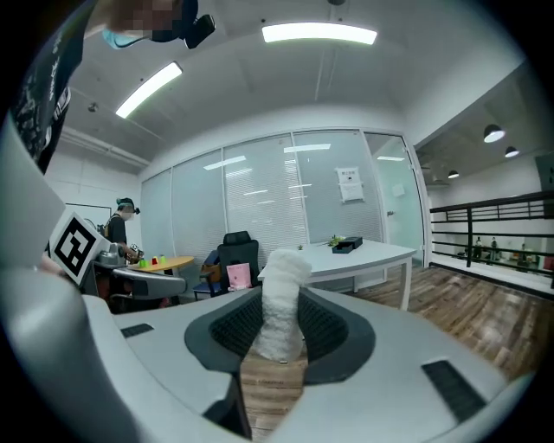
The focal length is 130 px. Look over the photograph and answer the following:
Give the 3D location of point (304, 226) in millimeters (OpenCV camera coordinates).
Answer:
(339, 26, 1730)

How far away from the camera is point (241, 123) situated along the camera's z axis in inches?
74.32

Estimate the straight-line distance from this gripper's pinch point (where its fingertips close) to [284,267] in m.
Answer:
0.020

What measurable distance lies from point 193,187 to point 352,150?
2.642 metres

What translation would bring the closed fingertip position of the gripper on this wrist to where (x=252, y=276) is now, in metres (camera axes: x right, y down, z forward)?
(-0.310, 0.567, 1.369)

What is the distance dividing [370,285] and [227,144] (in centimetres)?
319.0

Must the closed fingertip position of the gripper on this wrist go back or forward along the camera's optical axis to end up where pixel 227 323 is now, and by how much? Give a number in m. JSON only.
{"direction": "back", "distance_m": 0.045}

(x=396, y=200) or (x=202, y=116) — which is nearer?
(x=396, y=200)

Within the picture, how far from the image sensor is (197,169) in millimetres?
1950

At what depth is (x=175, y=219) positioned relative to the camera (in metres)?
1.967

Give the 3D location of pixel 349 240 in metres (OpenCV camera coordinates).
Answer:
(0.613, 0.145, 1.056)

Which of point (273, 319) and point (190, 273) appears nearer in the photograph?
point (273, 319)

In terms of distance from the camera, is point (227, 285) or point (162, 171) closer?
point (227, 285)

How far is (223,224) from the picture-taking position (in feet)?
6.070

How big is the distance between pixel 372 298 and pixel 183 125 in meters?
4.528

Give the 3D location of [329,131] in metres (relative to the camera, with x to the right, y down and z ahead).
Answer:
(0.794, -1.476, 1.731)

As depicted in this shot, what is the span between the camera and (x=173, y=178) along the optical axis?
2.011 m

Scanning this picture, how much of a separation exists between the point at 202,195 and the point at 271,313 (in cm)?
226.1

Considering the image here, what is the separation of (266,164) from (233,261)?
1415 millimetres

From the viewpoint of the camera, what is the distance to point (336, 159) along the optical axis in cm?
171.3

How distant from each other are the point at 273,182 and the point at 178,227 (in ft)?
5.895

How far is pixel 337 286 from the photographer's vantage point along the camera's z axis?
166.6 cm

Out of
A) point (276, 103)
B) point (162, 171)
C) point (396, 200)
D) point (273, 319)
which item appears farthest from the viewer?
point (162, 171)

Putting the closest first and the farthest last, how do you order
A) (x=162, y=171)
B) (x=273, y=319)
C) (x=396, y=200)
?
1. (x=273, y=319)
2. (x=396, y=200)
3. (x=162, y=171)

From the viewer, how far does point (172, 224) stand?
1971 mm

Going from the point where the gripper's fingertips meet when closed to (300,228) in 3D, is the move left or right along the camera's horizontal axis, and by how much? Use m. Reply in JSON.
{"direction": "right", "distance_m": 0.300}

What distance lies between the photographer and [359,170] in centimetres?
167.4
